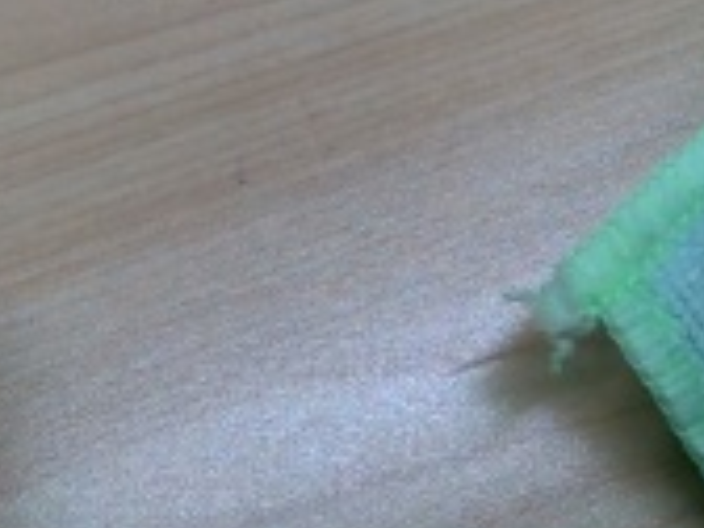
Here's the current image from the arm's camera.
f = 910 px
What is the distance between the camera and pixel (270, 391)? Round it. About 10 centimetres
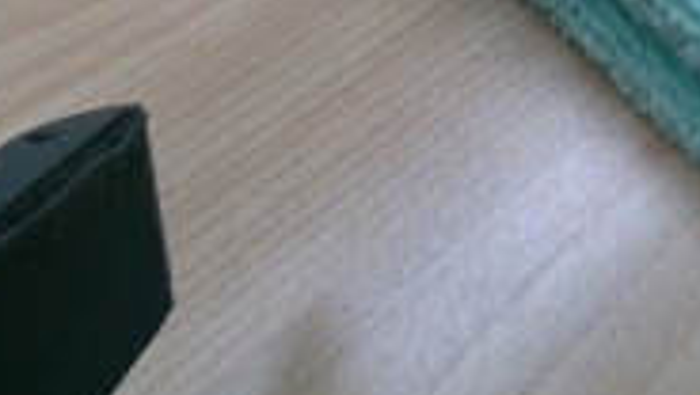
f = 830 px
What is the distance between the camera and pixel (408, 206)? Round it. About 13 centimetres
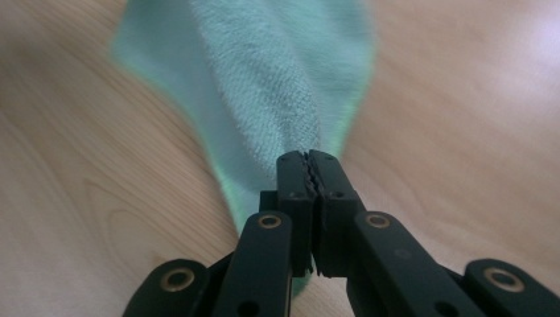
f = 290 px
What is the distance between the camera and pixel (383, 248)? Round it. About 6 centimetres
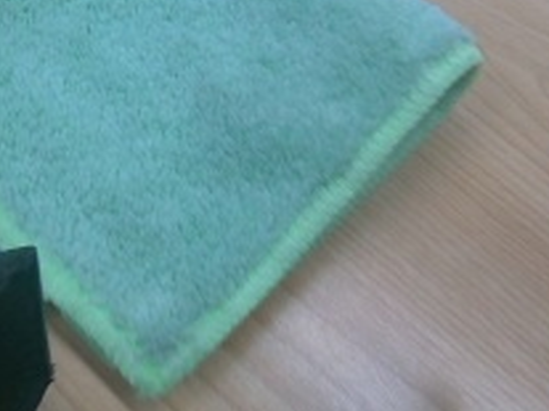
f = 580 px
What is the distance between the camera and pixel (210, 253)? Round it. About 13 centimetres
